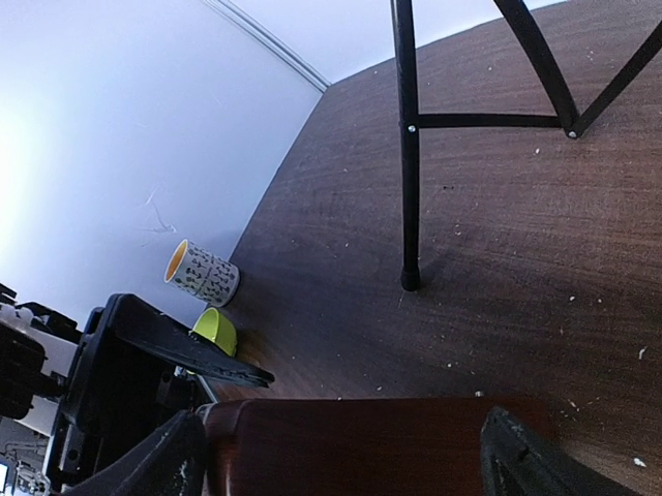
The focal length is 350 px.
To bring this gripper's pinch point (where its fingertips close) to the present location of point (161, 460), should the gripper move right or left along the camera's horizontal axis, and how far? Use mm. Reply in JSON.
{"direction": "left", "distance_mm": 44}

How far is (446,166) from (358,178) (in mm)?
154

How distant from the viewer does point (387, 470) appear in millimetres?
99

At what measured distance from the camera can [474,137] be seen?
0.362 m

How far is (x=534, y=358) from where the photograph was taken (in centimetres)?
21.2

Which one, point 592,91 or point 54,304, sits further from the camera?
point 54,304

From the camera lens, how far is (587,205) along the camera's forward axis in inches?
9.02

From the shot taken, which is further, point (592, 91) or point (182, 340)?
point (592, 91)

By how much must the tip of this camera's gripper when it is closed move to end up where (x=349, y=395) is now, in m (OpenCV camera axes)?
(0.011, 0.090, 0.227)

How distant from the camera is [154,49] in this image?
62.4 centimetres

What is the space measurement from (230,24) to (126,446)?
0.878 meters

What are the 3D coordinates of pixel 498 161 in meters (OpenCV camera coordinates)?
(0.162, -0.084, 0.320)

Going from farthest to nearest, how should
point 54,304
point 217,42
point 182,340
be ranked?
1. point 217,42
2. point 54,304
3. point 182,340

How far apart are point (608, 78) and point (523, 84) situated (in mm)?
106

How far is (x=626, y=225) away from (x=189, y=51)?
84.2 centimetres

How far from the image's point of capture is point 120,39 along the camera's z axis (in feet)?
1.883

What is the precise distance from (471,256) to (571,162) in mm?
127

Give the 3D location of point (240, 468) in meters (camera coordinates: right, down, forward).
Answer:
(-0.027, 0.062, 0.082)

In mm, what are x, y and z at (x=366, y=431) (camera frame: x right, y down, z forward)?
(10, 63, 108)

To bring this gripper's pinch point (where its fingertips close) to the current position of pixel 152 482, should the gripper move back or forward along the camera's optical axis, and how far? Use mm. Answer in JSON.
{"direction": "back", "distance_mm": 31}

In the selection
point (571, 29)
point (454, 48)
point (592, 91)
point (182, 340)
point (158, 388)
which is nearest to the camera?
point (182, 340)

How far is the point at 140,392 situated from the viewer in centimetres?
15.2

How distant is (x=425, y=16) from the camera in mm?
523

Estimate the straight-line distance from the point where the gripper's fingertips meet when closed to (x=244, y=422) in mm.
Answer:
29

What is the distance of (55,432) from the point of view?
0.380ft

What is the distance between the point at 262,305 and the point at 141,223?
0.354 meters

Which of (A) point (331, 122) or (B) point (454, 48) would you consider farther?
(A) point (331, 122)
